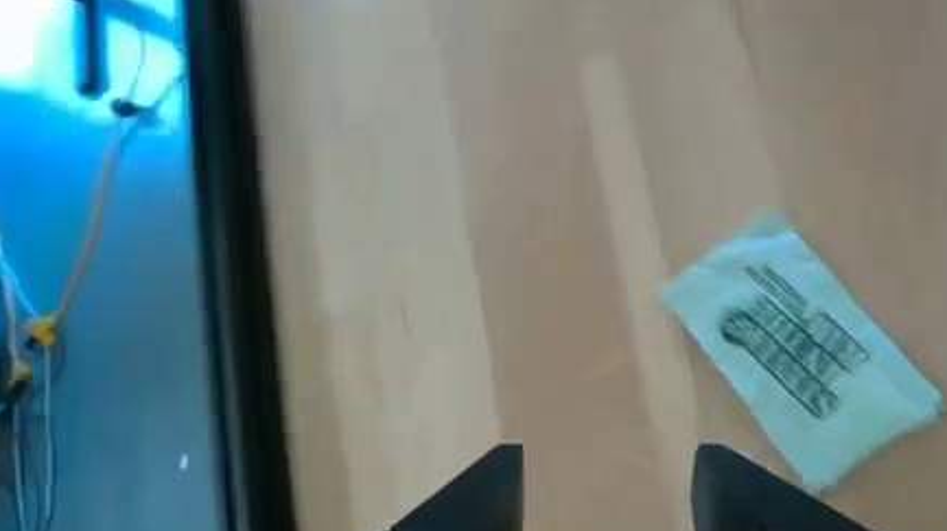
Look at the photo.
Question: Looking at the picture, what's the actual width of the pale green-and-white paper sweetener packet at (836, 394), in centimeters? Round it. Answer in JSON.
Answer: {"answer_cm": 3}

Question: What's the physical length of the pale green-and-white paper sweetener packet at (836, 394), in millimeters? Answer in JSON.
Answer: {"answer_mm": 59}

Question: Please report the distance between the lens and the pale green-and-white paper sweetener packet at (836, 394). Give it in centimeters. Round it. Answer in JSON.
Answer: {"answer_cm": 16}

